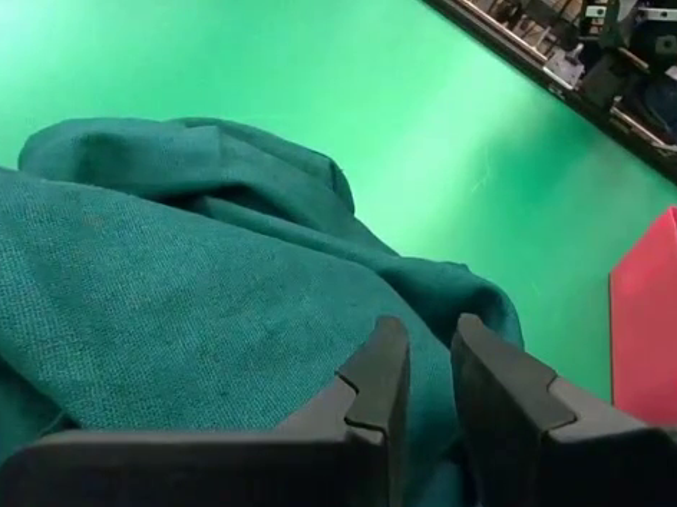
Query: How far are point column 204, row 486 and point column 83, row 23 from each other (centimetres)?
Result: 30.6 cm
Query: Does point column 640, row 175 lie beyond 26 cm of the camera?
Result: yes
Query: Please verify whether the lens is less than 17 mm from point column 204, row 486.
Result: no
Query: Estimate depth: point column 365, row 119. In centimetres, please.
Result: 32.9 cm
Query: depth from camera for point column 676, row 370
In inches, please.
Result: 8.5 in
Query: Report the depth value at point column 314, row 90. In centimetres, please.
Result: 32.6 cm
